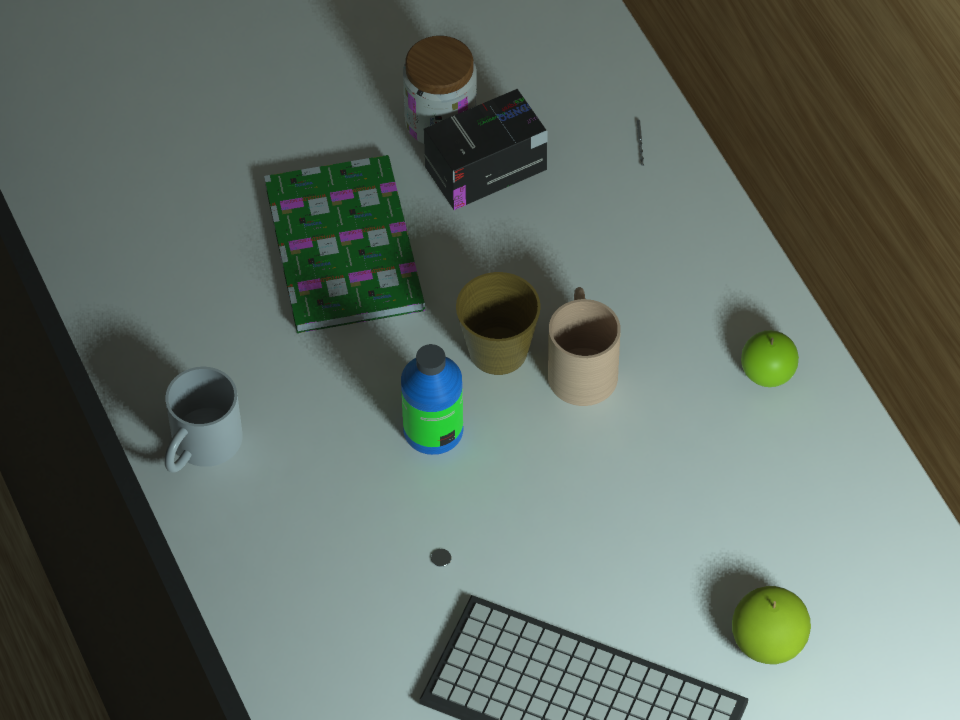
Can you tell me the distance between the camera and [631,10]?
439.4 cm

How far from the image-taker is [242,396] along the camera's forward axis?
10.754 feet

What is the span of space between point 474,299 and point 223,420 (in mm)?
307

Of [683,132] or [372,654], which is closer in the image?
[372,654]

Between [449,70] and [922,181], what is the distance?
0.617 m

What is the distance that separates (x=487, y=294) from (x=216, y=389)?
0.307 meters

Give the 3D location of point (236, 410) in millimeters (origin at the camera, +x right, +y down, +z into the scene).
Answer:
(-253, 52, 3190)

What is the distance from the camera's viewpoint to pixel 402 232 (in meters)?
3.377

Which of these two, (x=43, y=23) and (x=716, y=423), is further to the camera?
(x=43, y=23)

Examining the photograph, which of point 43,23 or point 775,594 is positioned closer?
point 775,594

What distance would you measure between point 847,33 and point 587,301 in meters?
0.643

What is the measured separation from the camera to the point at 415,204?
341.9 cm

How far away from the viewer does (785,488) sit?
320.8 cm

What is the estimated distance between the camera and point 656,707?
3.048 metres

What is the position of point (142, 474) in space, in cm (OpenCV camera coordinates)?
(-35.4, 12.0, 322.4)

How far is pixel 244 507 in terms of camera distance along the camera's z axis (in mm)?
3201

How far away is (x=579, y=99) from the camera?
350.1cm
